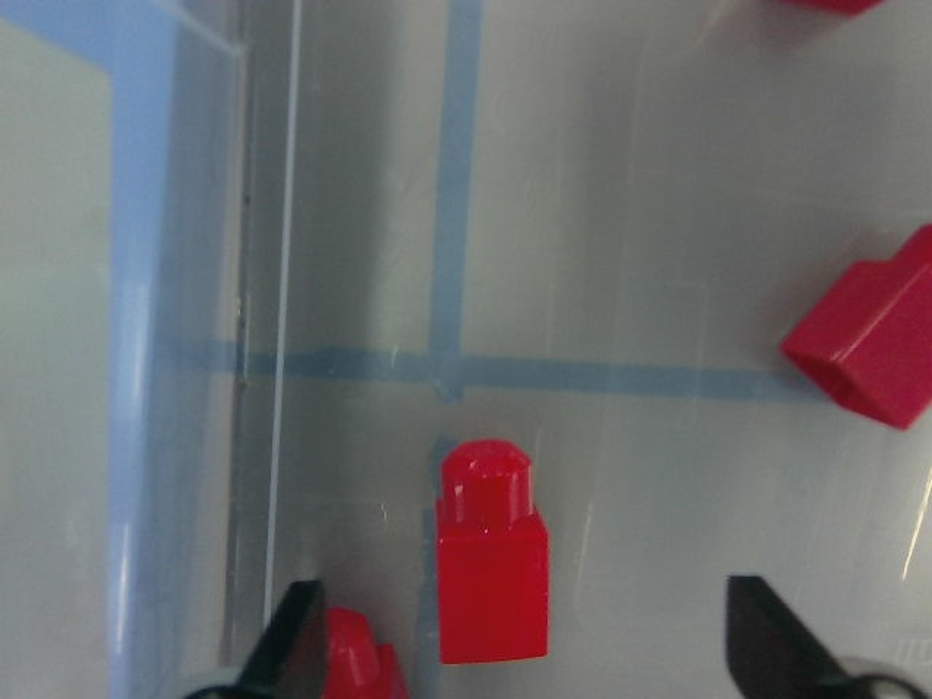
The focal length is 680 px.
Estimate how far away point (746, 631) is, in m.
0.14
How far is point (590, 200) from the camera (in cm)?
20.5
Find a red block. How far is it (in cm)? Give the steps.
Location: (492, 545)
Opposite edges: (492, 440), (492, 661)
Size in the image = 661 − 440 = 221 px
Physical size ≈ 6.1 cm
Distance from the camera = focal length × physical size / size in the image = 680 × 6.1 / 221 = 18.8 cm
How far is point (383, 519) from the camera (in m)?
0.22
